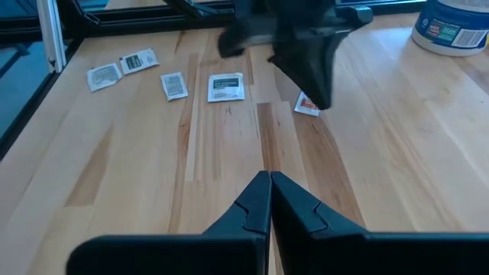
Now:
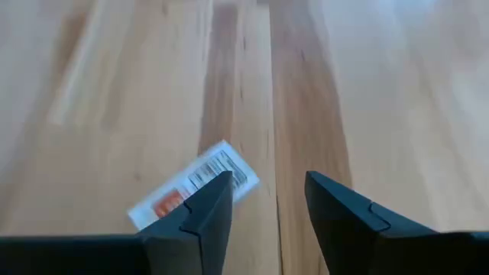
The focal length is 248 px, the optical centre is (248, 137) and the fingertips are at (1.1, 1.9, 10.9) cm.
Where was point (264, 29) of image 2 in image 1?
[288, 114]
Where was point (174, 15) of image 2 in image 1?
[235, 113]
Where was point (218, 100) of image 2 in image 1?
[270, 156]
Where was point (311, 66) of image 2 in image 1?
[320, 132]
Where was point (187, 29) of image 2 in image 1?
[245, 120]
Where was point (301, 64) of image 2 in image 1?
[313, 131]
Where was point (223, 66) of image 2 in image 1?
[269, 137]
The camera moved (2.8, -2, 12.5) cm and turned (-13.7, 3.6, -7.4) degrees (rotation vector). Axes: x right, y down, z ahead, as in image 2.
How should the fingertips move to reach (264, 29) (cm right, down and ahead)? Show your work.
In image 1: (288, 114)
Lens distortion: small
Corrected for the turn = (288, 114) rotated by (13.7, -3.6, 7.4) degrees = (280, 57)
Disparity in y = 57 − 29 = 28 px
Pixels from centre = 57 − 137 = -80 px
Depth = (focal length × move down − pixels from centre × move ahead) ÷ disparity = (248 × (-2) − (-80) × 12.5) ÷ 28 = (-496 − (-1000)) ÷ 28 = 504 ÷ 28 = 18.0 cm
Right of the camera = (x − centre x) × depth ÷ focal length = (264 − 248) × 18.0 ÷ 248 = 1.2 cm
Down from the camera = (y − centre y) × depth ÷ focal length = (29 − 137) × 18.0 ÷ 248 = -7.8 cm
From the fingertips = (right, down, depth) − fingertips = (1.2, -7.8, 18.0) − (1.1, 1.9, 10.9) = (0.1, -9.7, 7.1) cm
Would closing now pinch that exact spot? no
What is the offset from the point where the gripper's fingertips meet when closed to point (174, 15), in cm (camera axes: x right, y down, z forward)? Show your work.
In image 1: (235, 113)
Lens distortion: small
Corrected for the turn = (235, 113) rotated by (13.7, -3.6, 7.4) degrees = (226, 48)
Disparity in x = 226 − 174 = 52 px
Pixels from centre = 226 − 248 = -22 px
Depth = (focal length × move right − pixels from centre × move ahead) ÷ disparity = (248 × 2.8 − (-22) × 12.5) ÷ 52 = (694.4 − (-275)) ÷ 52 = 969.4 ÷ 52 = 18.6 cm
Right of the camera = (x − centre x) × depth ÷ focal length = (174 − 248) × 18.6 ÷ 248 = -5.6 cm
Down from the camera = (y − centre y) × depth ÷ focal length = (15 − 137) × 18.6 ÷ 248 = -9.2 cm
From the fingertips = (right, down, depth) − fingertips = (-5.6, -9.2, 18.6) − (1.1, 1.9, 10.9) = (-6.7, -11.1, 7.7) cm
Would closing now pinch that exact spot? no
